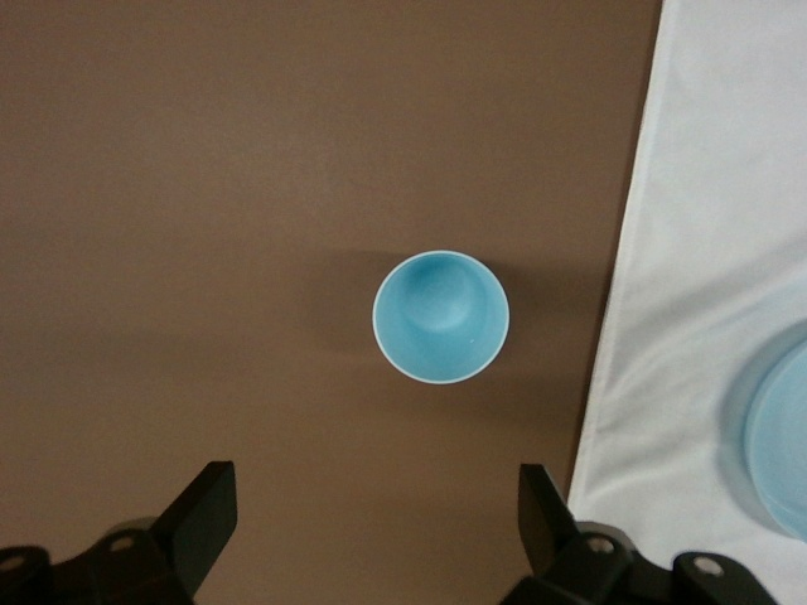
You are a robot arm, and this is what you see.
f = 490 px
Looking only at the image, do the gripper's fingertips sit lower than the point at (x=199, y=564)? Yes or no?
No.
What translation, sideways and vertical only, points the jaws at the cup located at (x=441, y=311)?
35 millimetres right; 42 millimetres up.
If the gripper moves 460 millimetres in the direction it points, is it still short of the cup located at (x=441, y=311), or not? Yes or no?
No.
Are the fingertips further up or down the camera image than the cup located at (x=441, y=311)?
Down.
